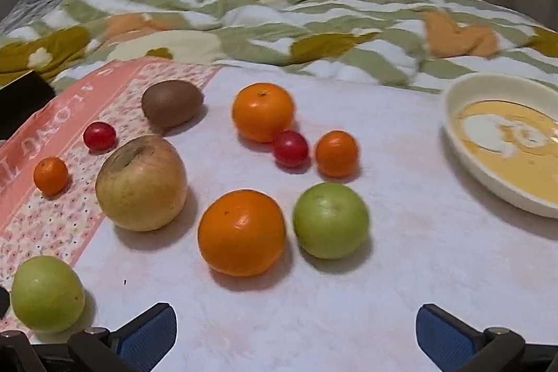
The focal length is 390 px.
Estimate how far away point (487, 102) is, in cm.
37.2
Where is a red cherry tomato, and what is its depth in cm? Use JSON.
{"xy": [289, 145], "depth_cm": 31.6}
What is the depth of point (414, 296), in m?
0.25
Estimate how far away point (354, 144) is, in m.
0.30
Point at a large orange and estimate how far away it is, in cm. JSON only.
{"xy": [243, 227], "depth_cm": 23.7}
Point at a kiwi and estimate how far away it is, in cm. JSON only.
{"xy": [168, 102], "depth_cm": 35.2}
